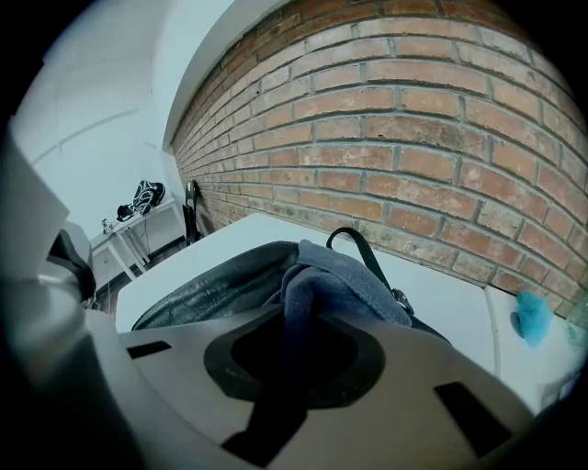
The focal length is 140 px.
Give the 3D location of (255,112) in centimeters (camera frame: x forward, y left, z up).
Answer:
(35.1, 13.3, 40.2)

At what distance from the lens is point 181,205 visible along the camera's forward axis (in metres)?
1.532

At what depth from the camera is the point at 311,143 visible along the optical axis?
30.5 centimetres

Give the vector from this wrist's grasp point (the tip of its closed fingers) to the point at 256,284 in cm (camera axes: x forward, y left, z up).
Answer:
(3.3, 3.6, 0.2)

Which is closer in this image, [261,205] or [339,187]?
[339,187]

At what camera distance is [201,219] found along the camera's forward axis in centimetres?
148.0

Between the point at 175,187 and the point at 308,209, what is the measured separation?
2.171m

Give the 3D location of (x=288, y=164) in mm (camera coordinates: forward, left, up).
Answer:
(379, 23, 209)

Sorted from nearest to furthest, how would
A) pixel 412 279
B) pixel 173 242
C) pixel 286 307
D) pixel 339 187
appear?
pixel 286 307 < pixel 412 279 < pixel 339 187 < pixel 173 242

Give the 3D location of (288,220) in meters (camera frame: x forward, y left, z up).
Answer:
(0.495, 0.032, 0.055)

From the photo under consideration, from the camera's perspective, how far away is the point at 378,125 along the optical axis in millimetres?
200

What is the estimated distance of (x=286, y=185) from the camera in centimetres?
42.3

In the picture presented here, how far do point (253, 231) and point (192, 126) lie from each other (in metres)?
0.985

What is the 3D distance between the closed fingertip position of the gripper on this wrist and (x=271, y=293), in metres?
0.030

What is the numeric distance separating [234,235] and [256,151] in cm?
30.5

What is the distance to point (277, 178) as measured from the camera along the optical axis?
43.0cm

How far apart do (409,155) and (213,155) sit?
86.6 centimetres

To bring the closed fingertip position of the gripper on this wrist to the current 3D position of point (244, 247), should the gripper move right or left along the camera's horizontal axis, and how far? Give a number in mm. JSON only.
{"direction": "left", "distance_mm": 142}

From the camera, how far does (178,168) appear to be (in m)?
1.403

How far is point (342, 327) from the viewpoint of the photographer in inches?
2.64

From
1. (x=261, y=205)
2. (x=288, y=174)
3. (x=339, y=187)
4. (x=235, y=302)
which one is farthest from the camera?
(x=261, y=205)

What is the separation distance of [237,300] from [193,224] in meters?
1.298

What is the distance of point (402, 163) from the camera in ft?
0.683

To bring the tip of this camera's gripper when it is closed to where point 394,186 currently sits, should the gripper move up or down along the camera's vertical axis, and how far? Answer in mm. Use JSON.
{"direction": "up", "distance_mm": 153}

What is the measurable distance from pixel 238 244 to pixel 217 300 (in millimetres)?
287

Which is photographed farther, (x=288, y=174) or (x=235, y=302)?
(x=288, y=174)

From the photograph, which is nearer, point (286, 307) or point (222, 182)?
point (286, 307)
